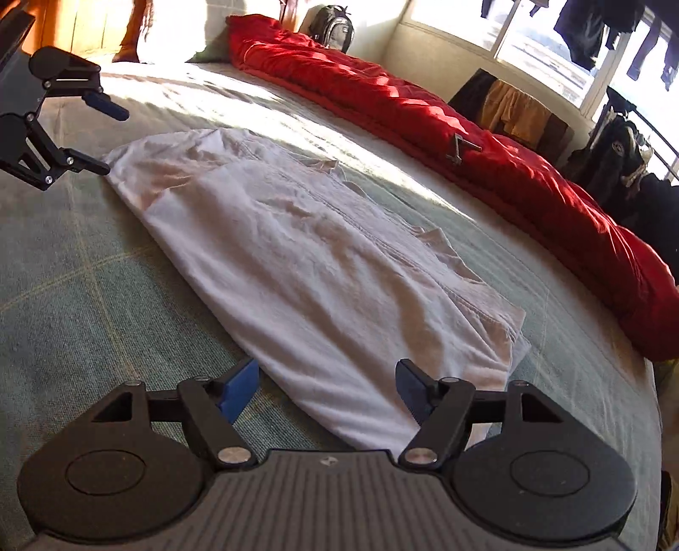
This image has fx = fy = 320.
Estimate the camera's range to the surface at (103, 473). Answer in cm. Around 4.2 centimeters.
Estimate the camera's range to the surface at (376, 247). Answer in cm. Around 29.7 centimeters.
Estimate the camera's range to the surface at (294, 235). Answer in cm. Around 28.2 centimeters.
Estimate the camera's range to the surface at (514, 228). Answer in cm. Around 56.2 centimeters.
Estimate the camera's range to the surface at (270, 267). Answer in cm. Around 24.6 centimeters.
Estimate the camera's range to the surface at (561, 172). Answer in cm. Around 134.0 centimeters.
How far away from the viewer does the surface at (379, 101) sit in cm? Around 68.3 centimeters.
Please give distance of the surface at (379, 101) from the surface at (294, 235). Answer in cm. Around 60.8 centimeters.
